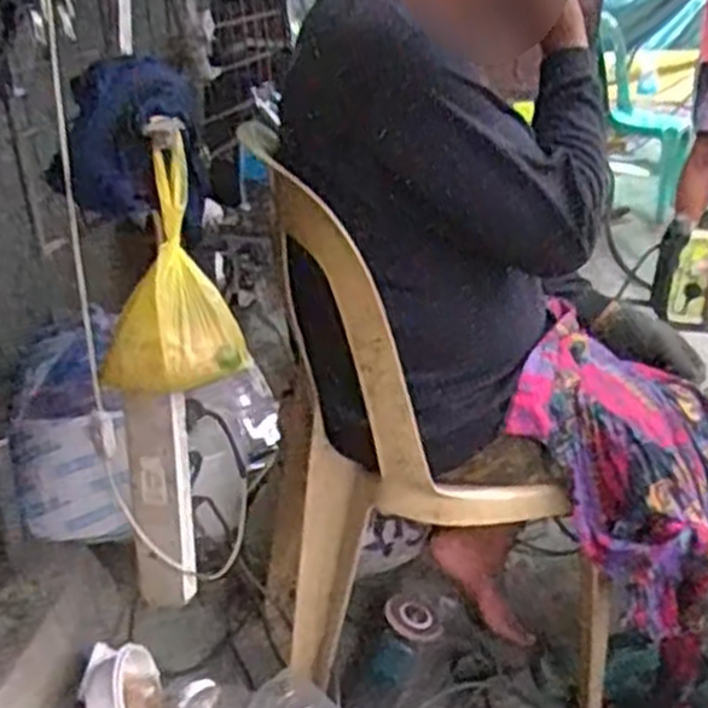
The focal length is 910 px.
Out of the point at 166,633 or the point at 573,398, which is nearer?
the point at 573,398

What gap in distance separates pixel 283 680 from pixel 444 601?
410 mm

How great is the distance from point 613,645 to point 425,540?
1.069ft

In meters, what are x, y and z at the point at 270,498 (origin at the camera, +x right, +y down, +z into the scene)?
(-0.135, 0.237, 1.491)

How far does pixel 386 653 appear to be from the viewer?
1297 millimetres

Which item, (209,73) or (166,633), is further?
(166,633)

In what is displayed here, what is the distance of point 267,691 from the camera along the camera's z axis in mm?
1118

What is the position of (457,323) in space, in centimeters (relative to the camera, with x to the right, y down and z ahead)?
(12.3, -3.6, 107.4)

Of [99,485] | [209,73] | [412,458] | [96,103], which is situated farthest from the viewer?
[99,485]

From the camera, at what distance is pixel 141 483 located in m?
1.042

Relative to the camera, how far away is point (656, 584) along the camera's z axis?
3.316ft

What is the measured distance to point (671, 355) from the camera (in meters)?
1.207

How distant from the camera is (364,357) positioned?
3.124 ft

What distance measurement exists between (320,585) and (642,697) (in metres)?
0.501

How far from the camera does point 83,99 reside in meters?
0.898

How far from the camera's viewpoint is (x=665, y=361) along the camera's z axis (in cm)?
120.9

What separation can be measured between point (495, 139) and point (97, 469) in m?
0.802

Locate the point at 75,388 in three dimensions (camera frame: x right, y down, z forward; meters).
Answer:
(-0.434, 0.056, 1.467)

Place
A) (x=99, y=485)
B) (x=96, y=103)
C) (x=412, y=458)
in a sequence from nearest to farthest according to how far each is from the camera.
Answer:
(x=96, y=103)
(x=412, y=458)
(x=99, y=485)

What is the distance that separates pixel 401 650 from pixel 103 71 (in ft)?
2.831

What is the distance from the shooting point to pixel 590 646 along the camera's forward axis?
1.241 meters

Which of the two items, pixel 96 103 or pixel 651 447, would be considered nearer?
pixel 96 103

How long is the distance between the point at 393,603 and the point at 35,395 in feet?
2.107
